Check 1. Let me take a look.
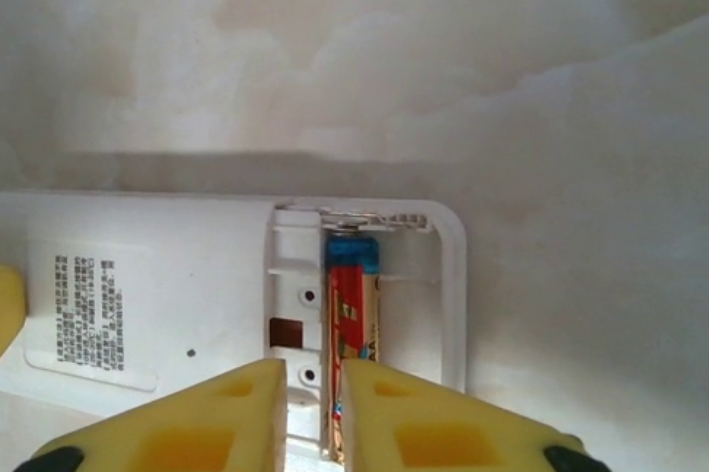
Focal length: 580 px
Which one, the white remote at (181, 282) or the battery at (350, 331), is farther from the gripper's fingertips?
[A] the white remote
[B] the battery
[A] the white remote

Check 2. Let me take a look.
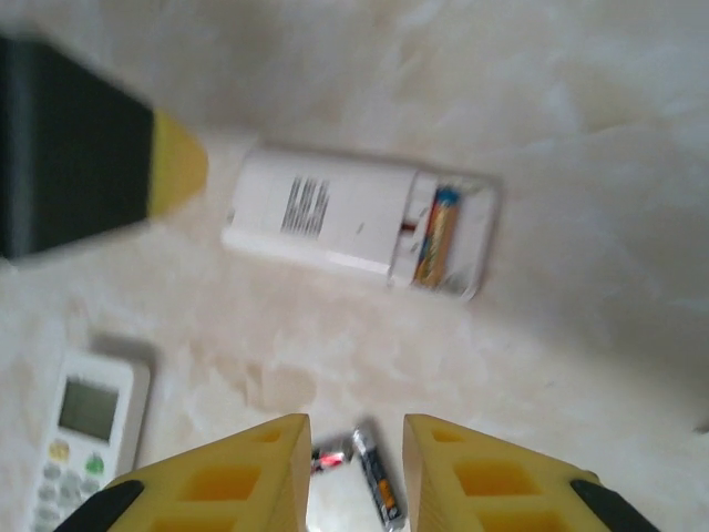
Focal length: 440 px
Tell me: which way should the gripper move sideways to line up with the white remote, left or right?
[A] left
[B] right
[A] left

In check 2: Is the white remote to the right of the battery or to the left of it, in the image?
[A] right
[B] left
[B] left

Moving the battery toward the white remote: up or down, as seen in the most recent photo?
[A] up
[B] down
[A] up

